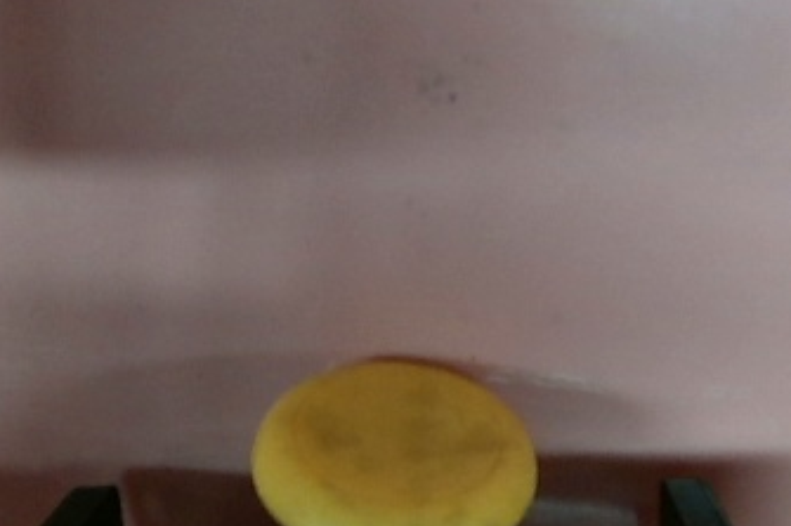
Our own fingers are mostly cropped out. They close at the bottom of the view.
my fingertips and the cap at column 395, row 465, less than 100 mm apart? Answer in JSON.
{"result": true}

